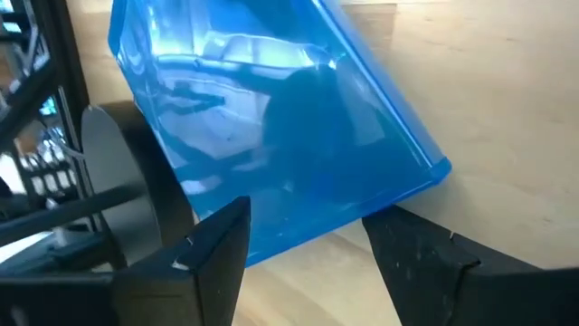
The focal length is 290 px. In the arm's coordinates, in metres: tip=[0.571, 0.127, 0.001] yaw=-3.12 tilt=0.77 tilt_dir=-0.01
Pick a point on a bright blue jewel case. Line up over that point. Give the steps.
Bright blue jewel case: at (262, 127)
Where the gripper would land: (316, 213)
Gap right in the image ≈ -0.026 m
Gap up in the image ≈ 0.029 m
Image right, in the arm's axes = (cos(yaw), sin(yaw)) = (cos(-3.12), sin(-3.12)) = (-1.000, -0.022)
Image up, in the arm's axes = (-sin(yaw), cos(yaw)) = (0.022, -1.000)
Move = gap right × image right + gap up × image up = -0.026 × (-1.000, -0.022) + 0.029 × (0.022, -1.000) = (0.027, -0.028) m
Target = tip + move = (0.571, 0.127) + (0.027, -0.028) = (0.598, 0.099) m
Length of the move = √(0.027² + (-0.028)²) = 0.039 m
Lined up to begin with (within 0.02 m)? 0.039 ≥ 0.02, so no
